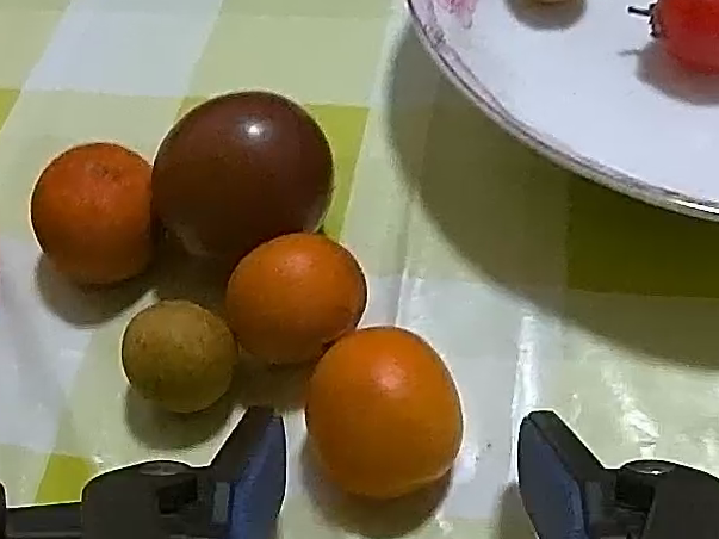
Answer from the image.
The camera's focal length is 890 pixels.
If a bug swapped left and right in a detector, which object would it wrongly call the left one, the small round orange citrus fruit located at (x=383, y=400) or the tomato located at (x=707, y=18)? the tomato
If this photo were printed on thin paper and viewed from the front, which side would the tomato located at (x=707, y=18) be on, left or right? right
